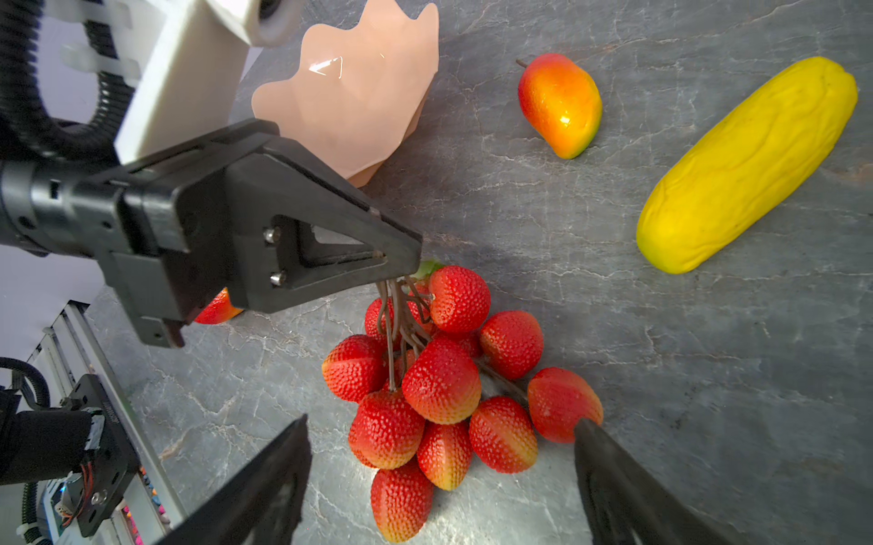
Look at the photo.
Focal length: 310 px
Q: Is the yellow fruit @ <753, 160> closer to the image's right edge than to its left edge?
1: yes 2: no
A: 1
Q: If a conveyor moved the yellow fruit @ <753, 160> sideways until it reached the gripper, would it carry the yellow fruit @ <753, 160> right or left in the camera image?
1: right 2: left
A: 2
